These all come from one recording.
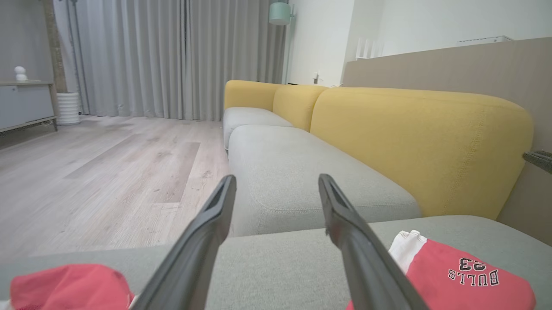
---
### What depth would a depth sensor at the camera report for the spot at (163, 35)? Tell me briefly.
It's roughly 2.83 meters from the lens.

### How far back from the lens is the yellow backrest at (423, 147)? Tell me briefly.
Roughly 0.71 meters from the viewpoint.

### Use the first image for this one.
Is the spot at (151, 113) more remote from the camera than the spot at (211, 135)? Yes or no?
yes

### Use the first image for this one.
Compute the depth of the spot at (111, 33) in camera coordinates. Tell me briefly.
Looks like 2.68 meters.

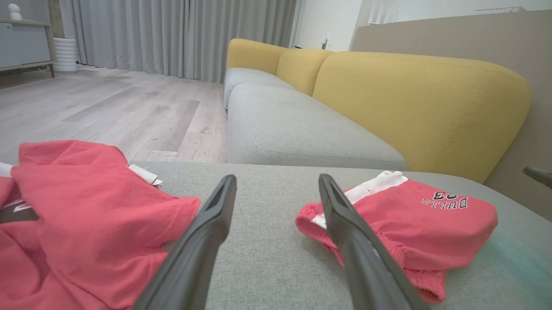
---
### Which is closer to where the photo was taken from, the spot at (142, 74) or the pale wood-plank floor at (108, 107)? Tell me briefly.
The closer one is the pale wood-plank floor at (108, 107).

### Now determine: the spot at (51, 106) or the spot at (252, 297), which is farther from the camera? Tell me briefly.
The spot at (51, 106) is the more distant one.

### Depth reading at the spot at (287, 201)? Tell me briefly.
I'd estimate 0.29 meters.

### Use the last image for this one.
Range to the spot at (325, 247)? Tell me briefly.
It's roughly 0.22 meters from the lens.

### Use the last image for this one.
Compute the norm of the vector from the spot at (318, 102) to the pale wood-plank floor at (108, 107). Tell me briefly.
Best guess: 1.50 meters.

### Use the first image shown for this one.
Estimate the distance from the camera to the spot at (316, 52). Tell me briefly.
The camera is 2.20 meters from the spot at (316, 52).

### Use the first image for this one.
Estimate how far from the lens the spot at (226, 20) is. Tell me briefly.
About 2.96 meters.

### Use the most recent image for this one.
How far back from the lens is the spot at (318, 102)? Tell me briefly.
Somewhere near 1.21 meters.

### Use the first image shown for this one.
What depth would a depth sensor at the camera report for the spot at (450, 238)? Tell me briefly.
0.42 meters, roughly.

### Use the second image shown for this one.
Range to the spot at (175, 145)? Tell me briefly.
Its depth is about 1.17 meters.

